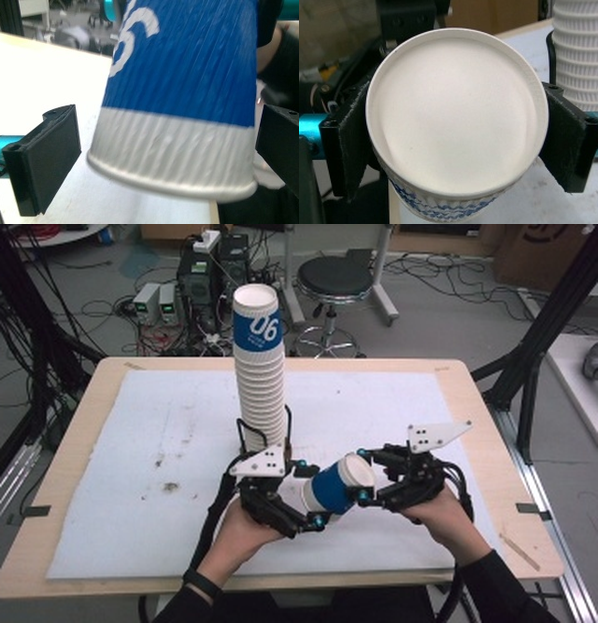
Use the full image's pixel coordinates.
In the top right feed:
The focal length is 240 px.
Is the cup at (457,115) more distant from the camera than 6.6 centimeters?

Yes.

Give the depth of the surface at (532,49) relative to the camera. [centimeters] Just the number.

54.0

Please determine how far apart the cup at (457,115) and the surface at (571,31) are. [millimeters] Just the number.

189

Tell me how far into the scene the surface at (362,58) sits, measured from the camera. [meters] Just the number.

0.194

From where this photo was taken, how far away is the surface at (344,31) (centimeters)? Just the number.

231.3

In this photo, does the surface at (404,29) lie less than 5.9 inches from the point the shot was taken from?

No.

